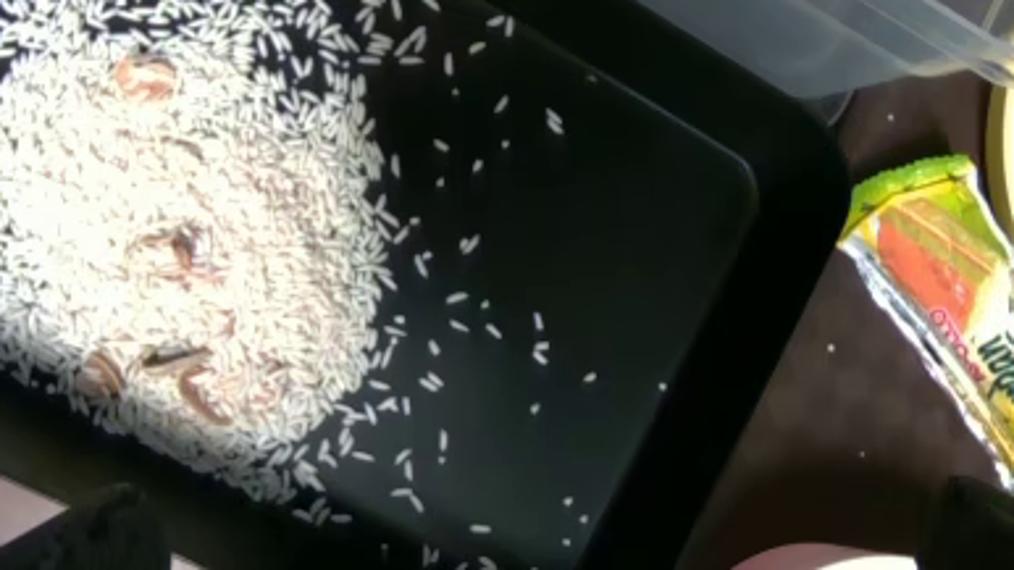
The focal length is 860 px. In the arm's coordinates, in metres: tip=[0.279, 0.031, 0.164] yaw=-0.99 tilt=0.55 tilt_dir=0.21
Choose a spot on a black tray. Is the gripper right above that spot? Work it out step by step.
Black tray: pixel (610, 277)
Spot straight below the gripper: (406, 360)
Offset right in the picture ≈ 0.065 m
Offset up in the picture ≈ 0.026 m
Picture right, in the arm's axes = (cos(yaw), sin(yaw)) = (cos(-0.99), sin(-0.99)) = (0.549, -0.836)
Picture up, in the arm's axes = (-sin(yaw), cos(yaw)) = (0.836, 0.549)
Move = offset right × picture right + offset up × picture up = 0.065 × (0.549, -0.836) + 0.026 × (0.836, 0.549) = (0.057, -0.040) m
Target = tip + move = (0.279, 0.031) + (0.057, -0.040) = (0.336, -0.009) m
Distance to move = √(0.057² + (-0.040)²) = 0.070 m
Lined up (within 0.02 m)? 0.070 ≥ 0.02, so no
